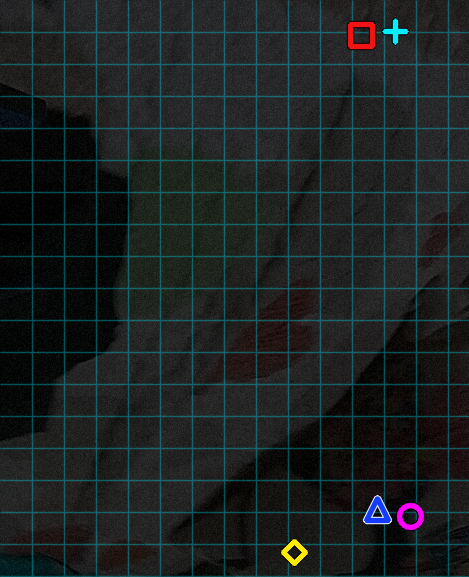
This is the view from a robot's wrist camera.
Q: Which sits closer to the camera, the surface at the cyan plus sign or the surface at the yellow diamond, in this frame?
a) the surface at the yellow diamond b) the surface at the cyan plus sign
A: b
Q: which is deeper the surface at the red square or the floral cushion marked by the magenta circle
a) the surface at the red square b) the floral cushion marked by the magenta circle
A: b
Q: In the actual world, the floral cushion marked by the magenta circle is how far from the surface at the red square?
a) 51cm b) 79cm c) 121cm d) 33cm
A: d
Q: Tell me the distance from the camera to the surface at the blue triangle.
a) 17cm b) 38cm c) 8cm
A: b
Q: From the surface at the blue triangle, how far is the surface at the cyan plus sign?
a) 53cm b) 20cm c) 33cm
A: c
